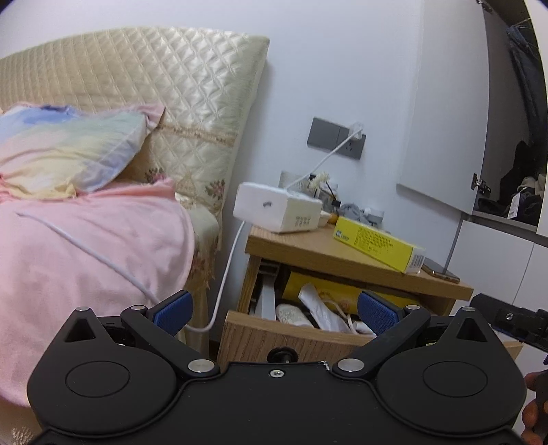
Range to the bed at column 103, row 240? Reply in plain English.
It's about 8.4 inches away.
